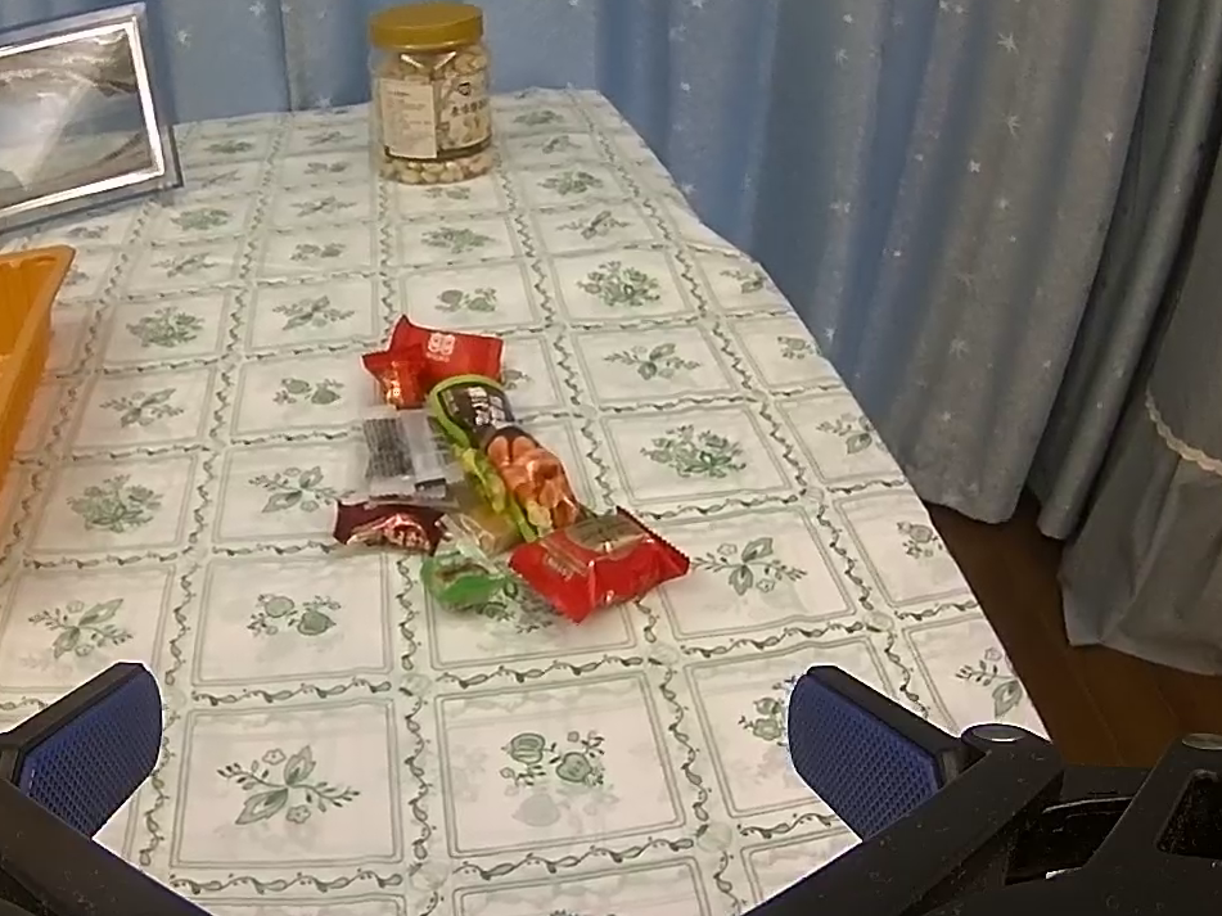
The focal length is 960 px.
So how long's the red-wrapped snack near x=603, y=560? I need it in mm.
Approximately 57 millimeters.
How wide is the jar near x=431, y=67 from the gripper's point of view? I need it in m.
Approximately 0.095 meters.
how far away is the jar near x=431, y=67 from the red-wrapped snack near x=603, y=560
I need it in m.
Approximately 0.487 meters.
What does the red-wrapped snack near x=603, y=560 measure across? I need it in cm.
Approximately 3.8 centimeters.
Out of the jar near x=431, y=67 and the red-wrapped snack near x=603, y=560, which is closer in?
The red-wrapped snack.
